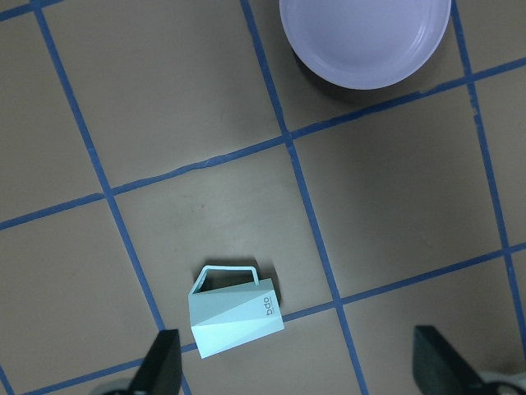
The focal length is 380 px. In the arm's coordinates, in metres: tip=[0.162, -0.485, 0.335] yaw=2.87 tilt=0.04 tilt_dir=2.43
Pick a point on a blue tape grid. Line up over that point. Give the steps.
Blue tape grid: at (288, 137)
Spot straight below the gripper: (267, 208)
Offset right in the picture ≈ 0.028 m
Offset up in the picture ≈ 0.092 m
Picture right, in the arm's axes = (cos(yaw), sin(yaw)) = (cos(2.87), sin(2.87)) = (-0.963, 0.268)
Picture up, in the arm's axes = (-sin(yaw), cos(yaw)) = (-0.268, -0.963)
Move = offset right × picture right + offset up × picture up = 0.028 × (-0.963, 0.268) + 0.092 × (-0.268, -0.963) = (-0.052, -0.081) m
New position = tip + move = (0.162, -0.485) + (-0.052, -0.081) = (0.110, -0.566) m
Distance to move = √((-0.052)² + (-0.081)²) = 0.096 m
Lined up already (within 0.02 m)? 0.096 ≥ 0.02, so no
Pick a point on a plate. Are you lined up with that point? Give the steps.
Plate: at (362, 44)
Spot straight below the gripper: (267, 208)
Offset right in the picture ≈ 0.121 m
Offset up in the picture ≈ 0.202 m
Picture right, in the arm's axes = (cos(yaw), sin(yaw)) = (cos(2.87), sin(2.87)) = (-0.963, 0.268)
Picture up, in the arm's axes = (-sin(yaw), cos(yaw)) = (-0.268, -0.963)
Move = offset right × picture right + offset up × picture up = 0.121 × (-0.963, 0.268) + 0.202 × (-0.268, -0.963) = (-0.171, -0.162) m
New position = tip + move = (0.162, -0.485) + (-0.171, -0.162) = (-0.009, -0.647) m
Distance to move = √((-0.171)² + (-0.162)²) = 0.236 m
Lined up (within 0.02 m)? 0.236 ≥ 0.02, so no
